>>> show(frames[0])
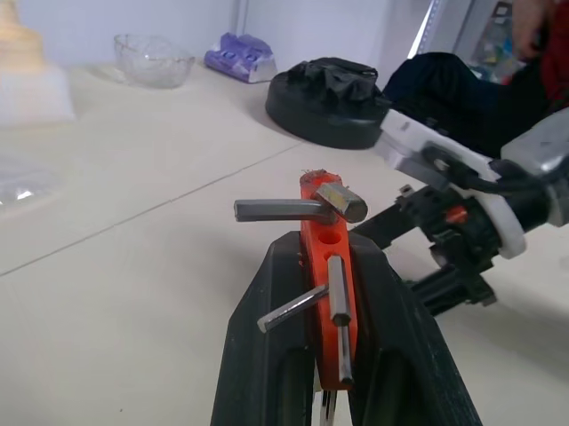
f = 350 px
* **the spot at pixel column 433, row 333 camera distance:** 6.2 cm
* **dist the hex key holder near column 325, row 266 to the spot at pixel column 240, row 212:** 2.1 cm
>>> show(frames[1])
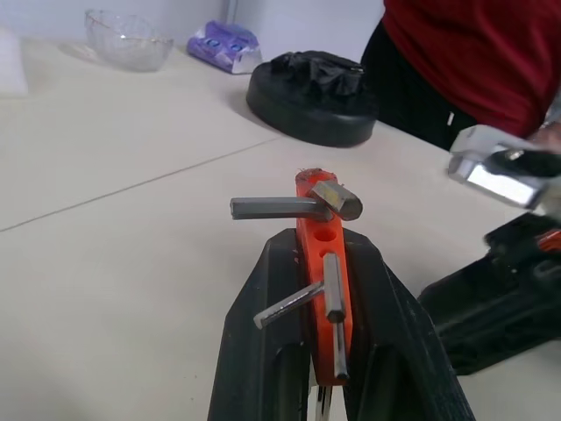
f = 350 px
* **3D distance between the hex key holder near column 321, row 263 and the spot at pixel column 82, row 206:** 20.7 cm
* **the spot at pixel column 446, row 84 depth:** 58.7 cm
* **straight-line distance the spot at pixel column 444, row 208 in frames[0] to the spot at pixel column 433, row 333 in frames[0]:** 14.7 cm
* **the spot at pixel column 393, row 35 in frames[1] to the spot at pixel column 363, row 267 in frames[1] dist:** 66.6 cm
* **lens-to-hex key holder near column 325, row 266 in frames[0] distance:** 7.0 cm
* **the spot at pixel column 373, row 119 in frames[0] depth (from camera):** 46.5 cm
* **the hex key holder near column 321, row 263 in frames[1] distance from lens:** 6.9 cm
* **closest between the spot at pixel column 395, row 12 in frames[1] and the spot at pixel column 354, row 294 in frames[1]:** The spot at pixel column 354, row 294 in frames[1]
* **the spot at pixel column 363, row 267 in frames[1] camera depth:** 7.2 cm
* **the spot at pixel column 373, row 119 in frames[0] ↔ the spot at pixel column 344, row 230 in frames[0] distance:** 42.6 cm
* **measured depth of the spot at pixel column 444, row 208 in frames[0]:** 19.3 cm
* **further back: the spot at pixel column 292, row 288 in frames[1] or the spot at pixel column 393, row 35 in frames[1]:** The spot at pixel column 393, row 35 in frames[1]
